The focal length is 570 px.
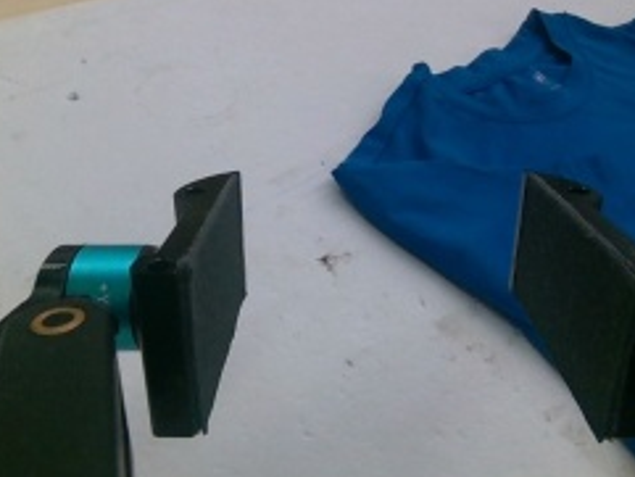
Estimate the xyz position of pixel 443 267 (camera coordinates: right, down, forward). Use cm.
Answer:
(4.8, 1.1, 21.8)

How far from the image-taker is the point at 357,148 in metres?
0.26

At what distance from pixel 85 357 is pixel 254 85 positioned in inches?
9.97

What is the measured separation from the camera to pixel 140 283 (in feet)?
0.25

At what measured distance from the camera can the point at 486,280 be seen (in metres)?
0.21

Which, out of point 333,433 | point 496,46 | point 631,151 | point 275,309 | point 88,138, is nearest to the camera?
point 333,433

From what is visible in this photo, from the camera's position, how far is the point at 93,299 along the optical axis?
0.08m

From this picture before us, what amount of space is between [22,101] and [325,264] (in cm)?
17.1

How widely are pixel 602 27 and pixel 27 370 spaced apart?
401 millimetres

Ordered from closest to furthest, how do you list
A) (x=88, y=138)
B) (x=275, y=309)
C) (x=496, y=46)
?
1. (x=275, y=309)
2. (x=88, y=138)
3. (x=496, y=46)

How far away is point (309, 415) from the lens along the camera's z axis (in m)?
0.18

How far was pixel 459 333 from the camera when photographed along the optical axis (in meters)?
0.20

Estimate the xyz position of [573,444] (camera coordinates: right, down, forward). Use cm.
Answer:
(8.0, 6.4, 18.0)

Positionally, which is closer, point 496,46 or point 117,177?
point 117,177

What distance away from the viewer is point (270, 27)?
1.135 feet

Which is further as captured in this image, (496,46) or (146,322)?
(496,46)

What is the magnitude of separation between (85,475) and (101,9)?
0.35 metres

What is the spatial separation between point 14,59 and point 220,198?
0.856 feet

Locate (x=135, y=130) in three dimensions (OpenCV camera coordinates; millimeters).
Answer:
(-84, -51, 266)

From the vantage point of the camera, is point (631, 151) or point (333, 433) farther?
point (631, 151)

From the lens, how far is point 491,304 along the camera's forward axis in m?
0.21

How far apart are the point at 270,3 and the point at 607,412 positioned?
0.35 meters

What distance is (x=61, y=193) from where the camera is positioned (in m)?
0.23
